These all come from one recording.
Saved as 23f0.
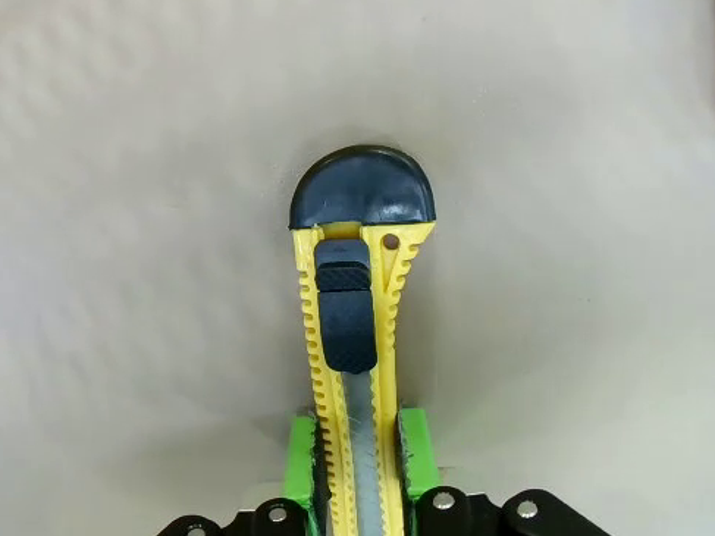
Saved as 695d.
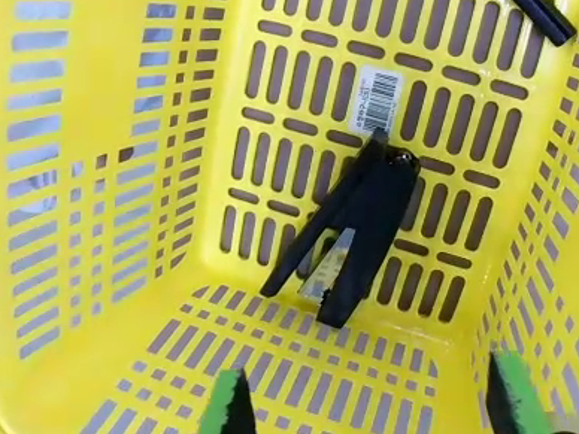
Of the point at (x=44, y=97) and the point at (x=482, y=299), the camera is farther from the point at (x=482, y=299).
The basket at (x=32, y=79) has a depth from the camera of 188 mm.
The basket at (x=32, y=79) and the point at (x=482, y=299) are 271 mm apart.
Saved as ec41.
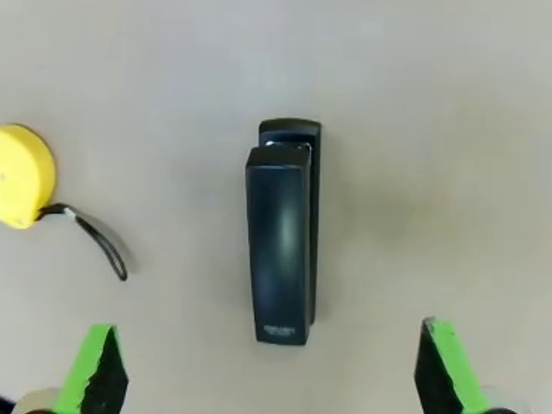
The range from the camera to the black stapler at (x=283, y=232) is 251 mm.
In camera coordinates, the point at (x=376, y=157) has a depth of 285 mm.
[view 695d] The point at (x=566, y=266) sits 204 mm from the camera.
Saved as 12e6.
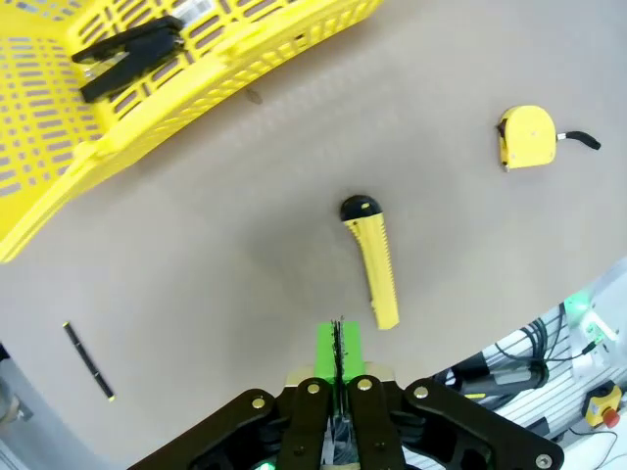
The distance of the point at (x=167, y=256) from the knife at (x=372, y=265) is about 213 mm.
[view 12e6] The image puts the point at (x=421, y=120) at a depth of 300 mm.
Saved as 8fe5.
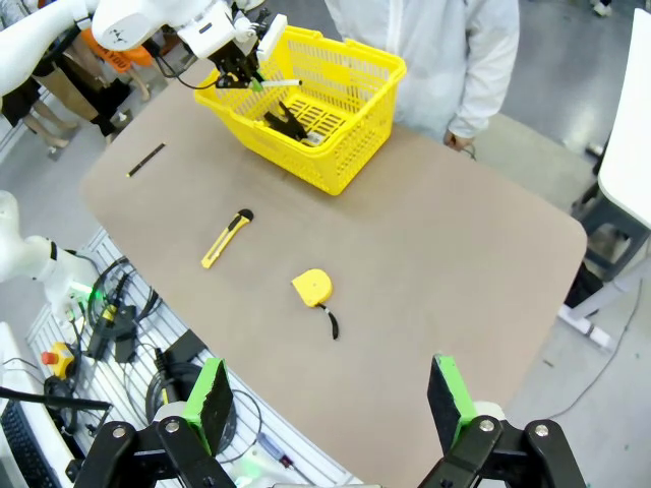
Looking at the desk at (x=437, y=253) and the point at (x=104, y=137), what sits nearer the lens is the desk at (x=437, y=253).
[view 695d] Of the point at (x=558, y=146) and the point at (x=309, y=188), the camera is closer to the point at (x=558, y=146).
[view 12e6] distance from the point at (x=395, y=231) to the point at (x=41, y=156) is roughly 325 mm
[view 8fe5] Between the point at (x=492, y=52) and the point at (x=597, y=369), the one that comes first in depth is the point at (x=492, y=52).
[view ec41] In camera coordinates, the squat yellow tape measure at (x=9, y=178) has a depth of 301 mm.
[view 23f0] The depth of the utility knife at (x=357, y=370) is 128 mm.
